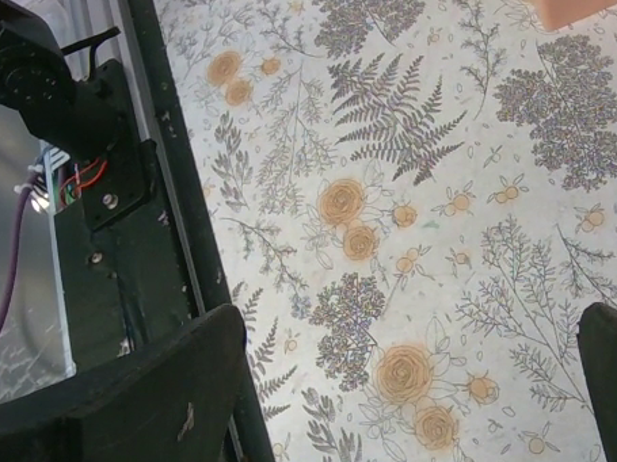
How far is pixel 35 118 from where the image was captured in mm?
548

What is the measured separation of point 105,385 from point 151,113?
21.99 inches

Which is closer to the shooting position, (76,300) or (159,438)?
(159,438)

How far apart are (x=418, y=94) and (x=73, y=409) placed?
0.422 m

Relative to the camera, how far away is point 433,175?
0.433 metres

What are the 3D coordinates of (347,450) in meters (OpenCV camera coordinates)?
(0.027, 0.146, 0.386)

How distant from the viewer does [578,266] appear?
0.353 metres

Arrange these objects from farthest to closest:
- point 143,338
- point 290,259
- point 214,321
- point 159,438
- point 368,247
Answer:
1. point 143,338
2. point 290,259
3. point 368,247
4. point 214,321
5. point 159,438

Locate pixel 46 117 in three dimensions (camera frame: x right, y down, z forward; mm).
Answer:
(-220, -97, 552)

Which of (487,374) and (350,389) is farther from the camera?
(350,389)

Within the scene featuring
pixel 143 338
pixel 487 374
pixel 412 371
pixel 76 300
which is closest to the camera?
pixel 487 374

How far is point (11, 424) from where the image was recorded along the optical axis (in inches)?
3.20

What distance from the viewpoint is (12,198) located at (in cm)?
67.4

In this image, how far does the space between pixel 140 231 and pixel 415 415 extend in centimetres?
30.8

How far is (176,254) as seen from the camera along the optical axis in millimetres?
527

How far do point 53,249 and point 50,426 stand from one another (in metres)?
0.567

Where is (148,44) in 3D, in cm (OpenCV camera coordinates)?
(-17.1, -20.5, 69.0)

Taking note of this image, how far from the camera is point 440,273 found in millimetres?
400

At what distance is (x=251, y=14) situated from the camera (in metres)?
0.606

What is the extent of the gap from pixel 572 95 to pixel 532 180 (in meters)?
0.072

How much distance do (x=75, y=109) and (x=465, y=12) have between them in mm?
352

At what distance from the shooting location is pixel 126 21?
2.337ft

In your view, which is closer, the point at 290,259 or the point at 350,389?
the point at 350,389
